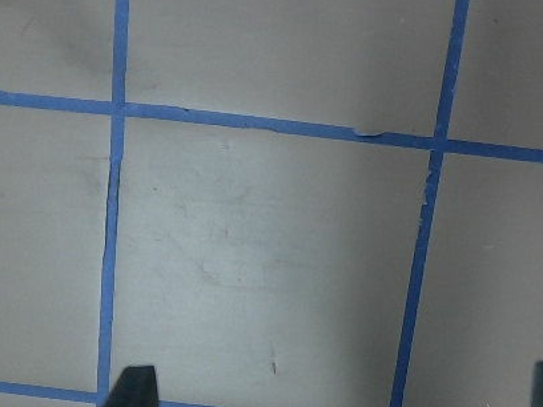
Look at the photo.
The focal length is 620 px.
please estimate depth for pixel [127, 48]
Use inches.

Depth: 18.1 inches.

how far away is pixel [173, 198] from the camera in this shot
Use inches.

Its depth is about 18.9 inches.

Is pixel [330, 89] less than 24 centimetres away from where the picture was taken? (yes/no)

No.

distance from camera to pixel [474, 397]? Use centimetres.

Around 49.4 centimetres.

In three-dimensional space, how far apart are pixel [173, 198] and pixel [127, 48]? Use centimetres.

approx 11.4 centimetres

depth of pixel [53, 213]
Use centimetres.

Its depth is about 48.6 centimetres.

